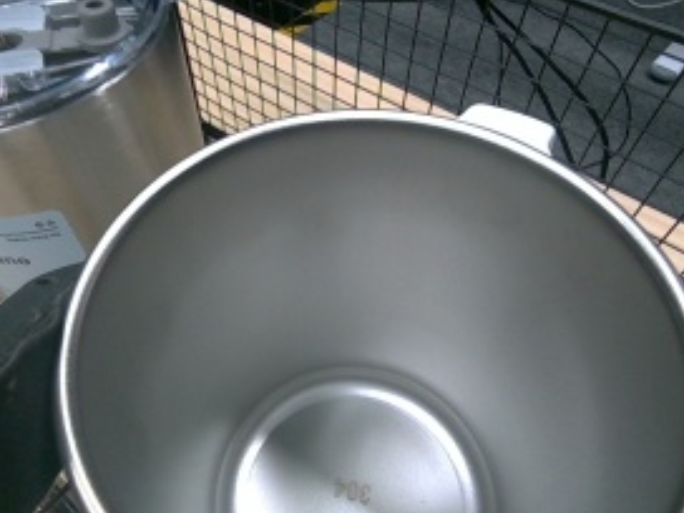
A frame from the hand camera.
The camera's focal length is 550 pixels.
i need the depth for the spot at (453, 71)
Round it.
1.44 metres

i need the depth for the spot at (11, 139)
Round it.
0.11 metres

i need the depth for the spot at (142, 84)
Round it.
0.13 metres

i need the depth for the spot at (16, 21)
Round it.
0.14 metres

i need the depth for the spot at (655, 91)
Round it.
1.46 metres

